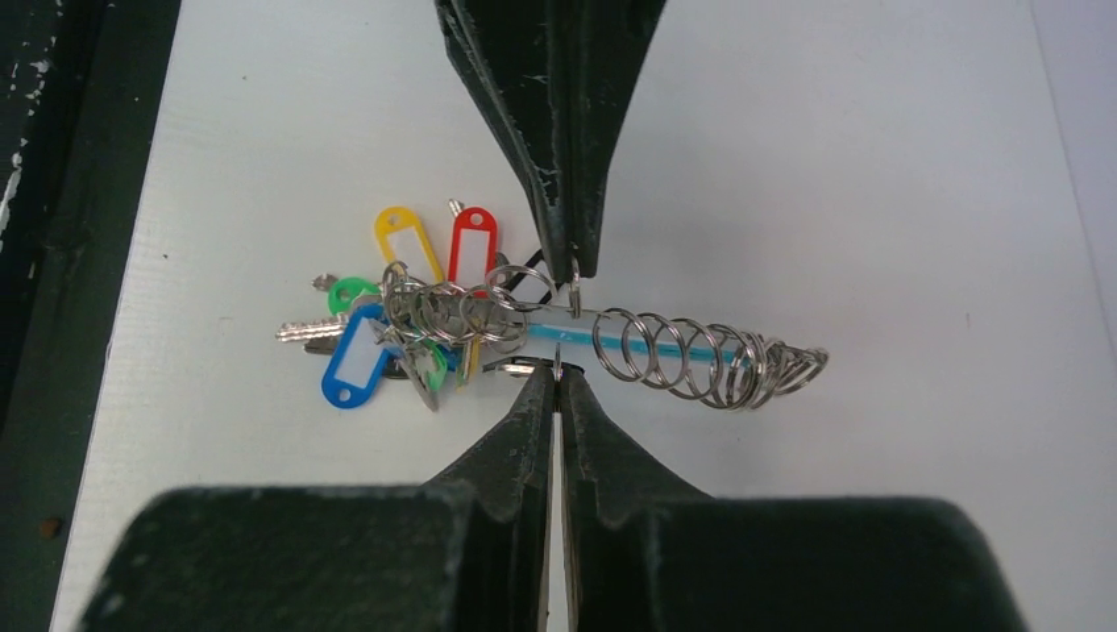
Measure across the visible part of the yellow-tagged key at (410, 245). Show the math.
True size ≈ 2.2 cm
Opposite edges: (384, 257), (427, 239)
Size in pixels = √((427 - 384)² + (257 - 239)²) = 47 px
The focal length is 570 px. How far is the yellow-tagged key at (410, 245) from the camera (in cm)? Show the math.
Depth = focal length · true size / size in pixels = 570 · 2.2 / 47 = 26.7 cm
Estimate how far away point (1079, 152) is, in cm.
50.9
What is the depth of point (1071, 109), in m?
0.519
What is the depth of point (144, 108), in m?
0.259
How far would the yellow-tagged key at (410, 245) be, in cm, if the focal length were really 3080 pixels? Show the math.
Depth = focal length · true size / size in pixels = 3080 · 2.2 / 47 = 144.2 cm
